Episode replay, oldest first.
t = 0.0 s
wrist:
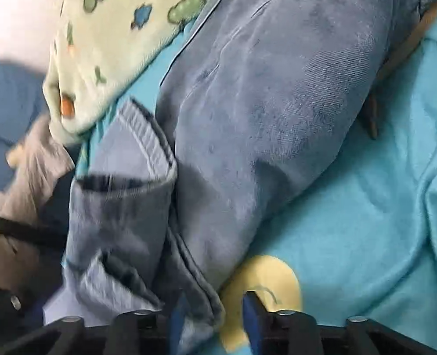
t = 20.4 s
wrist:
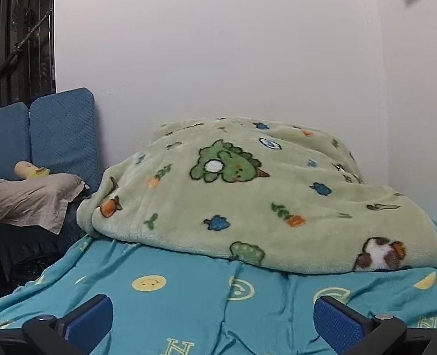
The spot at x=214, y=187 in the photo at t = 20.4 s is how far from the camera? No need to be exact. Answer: 760mm
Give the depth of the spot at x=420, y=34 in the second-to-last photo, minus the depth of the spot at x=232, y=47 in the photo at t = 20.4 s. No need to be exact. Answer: -1100mm
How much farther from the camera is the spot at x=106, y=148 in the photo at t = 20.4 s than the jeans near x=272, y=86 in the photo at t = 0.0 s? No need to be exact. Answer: 1221mm
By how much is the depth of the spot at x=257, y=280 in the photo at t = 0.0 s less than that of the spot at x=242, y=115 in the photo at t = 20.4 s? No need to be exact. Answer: 1098mm
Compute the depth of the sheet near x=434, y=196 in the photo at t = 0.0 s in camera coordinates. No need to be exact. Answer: 135mm
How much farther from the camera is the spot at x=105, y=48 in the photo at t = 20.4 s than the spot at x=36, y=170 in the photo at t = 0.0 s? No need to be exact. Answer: 385mm
